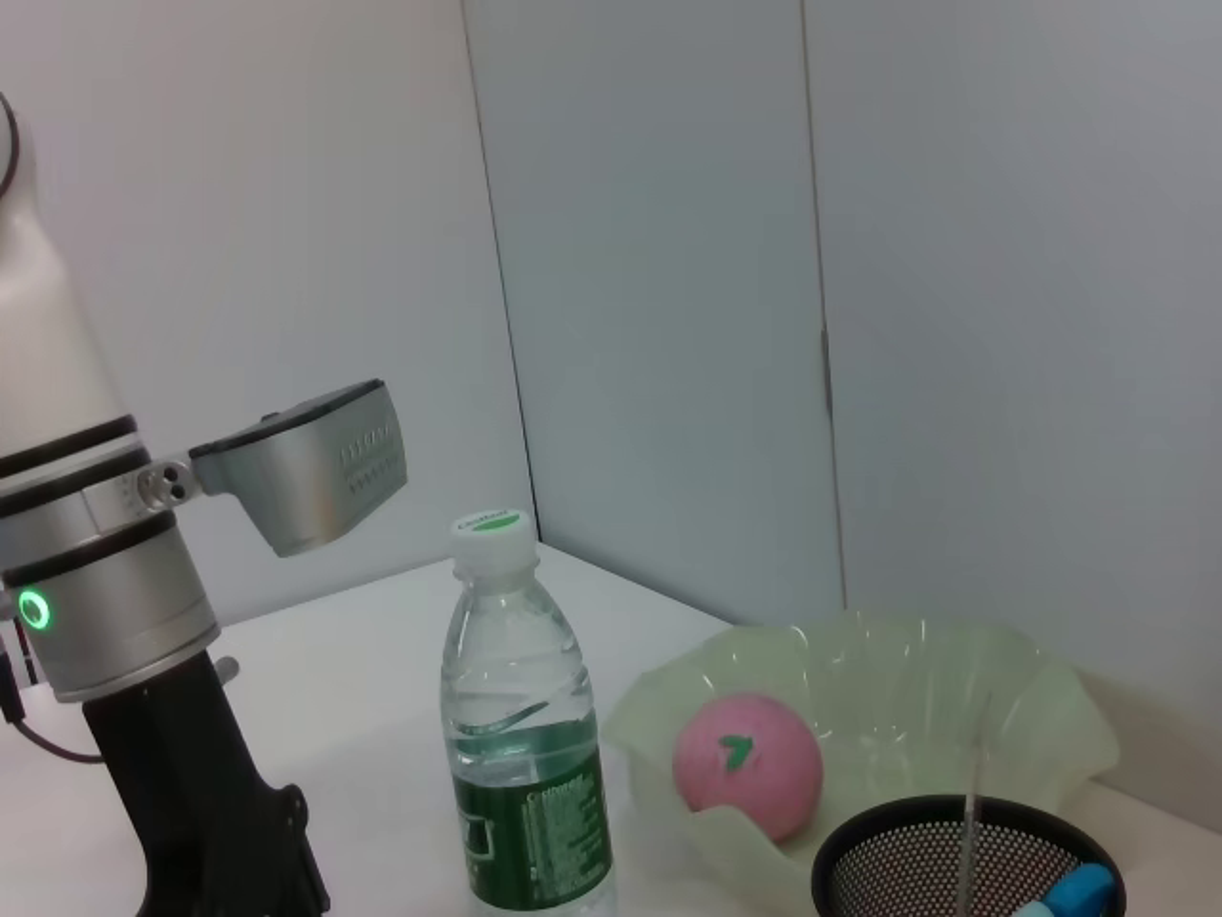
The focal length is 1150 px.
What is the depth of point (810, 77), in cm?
58.3
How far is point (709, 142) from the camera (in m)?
0.664
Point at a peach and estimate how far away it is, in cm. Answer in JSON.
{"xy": [745, 759], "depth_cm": 49.9}
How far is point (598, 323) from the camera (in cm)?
82.5
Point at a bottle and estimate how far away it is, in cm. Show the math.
Location: (516, 747)
Edges: (444, 727), (592, 708)
Apparent size = √((592 − 444)² + (727 − 708)²) = 149 px
Physical size ≈ 5.6 cm
Distance = focal length × physical size / apparent size = 1150 × 5.6 / 149 = 43.2 cm
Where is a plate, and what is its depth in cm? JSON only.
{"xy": [953, 669], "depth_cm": 57.4}
